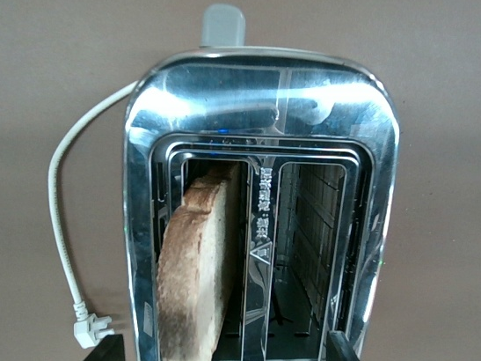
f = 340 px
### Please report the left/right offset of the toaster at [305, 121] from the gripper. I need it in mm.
39 to the right

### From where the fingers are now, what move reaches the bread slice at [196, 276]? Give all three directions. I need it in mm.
14 to the left, then 33 up, then 6 back

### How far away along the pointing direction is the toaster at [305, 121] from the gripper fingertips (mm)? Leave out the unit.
17

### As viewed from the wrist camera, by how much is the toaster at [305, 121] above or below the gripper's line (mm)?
106 up

